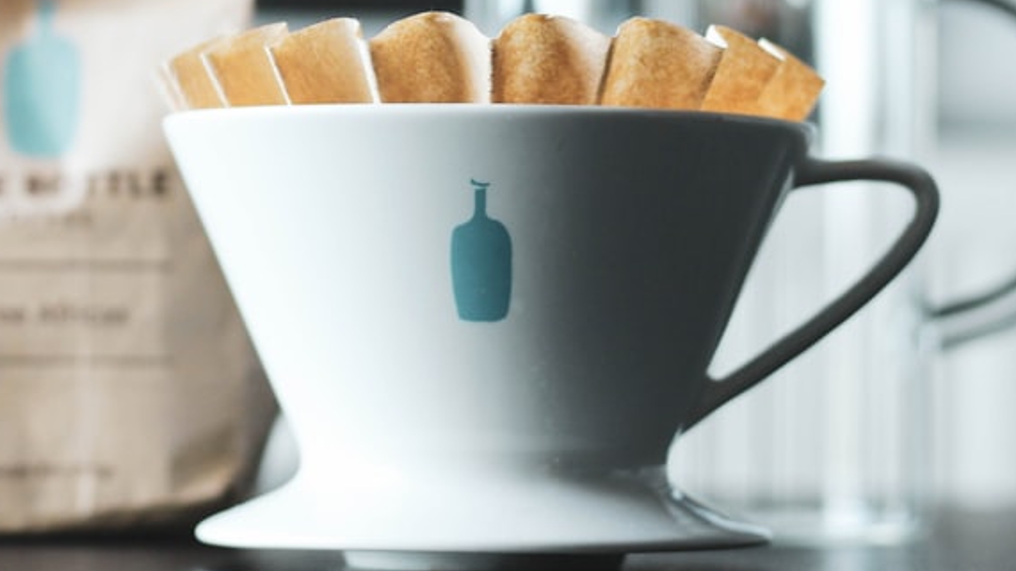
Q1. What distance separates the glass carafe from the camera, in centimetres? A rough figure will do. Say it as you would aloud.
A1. Seventy-six centimetres

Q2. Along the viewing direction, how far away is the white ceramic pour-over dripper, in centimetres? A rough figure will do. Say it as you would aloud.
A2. Sixty-two centimetres

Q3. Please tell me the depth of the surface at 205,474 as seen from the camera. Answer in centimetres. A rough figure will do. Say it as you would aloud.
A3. Seventy-two centimetres

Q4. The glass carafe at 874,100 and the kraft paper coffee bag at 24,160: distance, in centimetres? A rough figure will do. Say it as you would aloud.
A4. Twenty-one centimetres

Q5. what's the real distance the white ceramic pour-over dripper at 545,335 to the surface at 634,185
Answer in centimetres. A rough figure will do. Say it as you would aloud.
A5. Four centimetres

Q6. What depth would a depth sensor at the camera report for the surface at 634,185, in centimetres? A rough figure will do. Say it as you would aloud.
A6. Sixty-two centimetres

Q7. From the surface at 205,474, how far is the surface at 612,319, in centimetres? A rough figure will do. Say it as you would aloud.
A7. Fourteen centimetres

